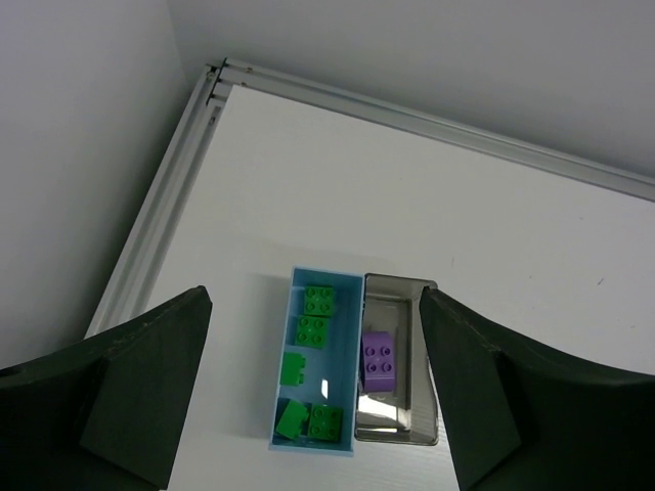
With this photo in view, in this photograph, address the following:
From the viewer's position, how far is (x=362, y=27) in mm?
495

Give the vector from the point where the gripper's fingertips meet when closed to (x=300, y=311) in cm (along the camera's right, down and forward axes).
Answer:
(-2.8, 5.5, 30.4)

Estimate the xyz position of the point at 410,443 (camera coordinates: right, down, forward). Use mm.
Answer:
(84, 208, 420)

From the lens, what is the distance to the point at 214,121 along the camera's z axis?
1.769 ft

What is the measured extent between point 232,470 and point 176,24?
559 mm

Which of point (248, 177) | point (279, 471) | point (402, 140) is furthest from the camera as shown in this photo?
point (402, 140)

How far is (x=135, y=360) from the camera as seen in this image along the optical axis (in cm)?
9.4

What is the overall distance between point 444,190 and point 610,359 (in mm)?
295

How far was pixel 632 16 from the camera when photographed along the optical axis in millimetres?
418

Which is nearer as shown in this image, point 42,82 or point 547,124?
point 42,82

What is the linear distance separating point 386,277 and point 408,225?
11.9cm

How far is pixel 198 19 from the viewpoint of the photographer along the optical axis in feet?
1.76

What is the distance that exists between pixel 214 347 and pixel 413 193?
31.4 centimetres

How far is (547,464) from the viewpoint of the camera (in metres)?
0.07

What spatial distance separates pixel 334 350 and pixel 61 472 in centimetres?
38.6

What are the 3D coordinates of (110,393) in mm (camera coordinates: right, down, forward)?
(-46, 31, 83)

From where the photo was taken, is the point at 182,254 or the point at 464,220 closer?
the point at 182,254

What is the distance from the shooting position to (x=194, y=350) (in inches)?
5.29

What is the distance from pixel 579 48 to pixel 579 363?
51.9 cm

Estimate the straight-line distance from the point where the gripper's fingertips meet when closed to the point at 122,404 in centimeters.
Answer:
7.5

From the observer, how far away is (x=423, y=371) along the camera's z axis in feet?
1.49

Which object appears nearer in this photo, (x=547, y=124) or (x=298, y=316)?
(x=298, y=316)

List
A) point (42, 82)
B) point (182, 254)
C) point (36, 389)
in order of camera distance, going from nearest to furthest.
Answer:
point (36, 389) < point (42, 82) < point (182, 254)

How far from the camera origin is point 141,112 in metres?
0.52

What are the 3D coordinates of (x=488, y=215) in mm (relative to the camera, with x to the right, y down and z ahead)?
(212, -42, 540)

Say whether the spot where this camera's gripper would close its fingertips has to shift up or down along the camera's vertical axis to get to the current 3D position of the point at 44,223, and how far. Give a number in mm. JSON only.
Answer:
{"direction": "up", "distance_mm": 41}

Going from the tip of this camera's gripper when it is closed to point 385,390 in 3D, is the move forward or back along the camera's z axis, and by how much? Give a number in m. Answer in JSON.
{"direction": "forward", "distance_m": 0.263}
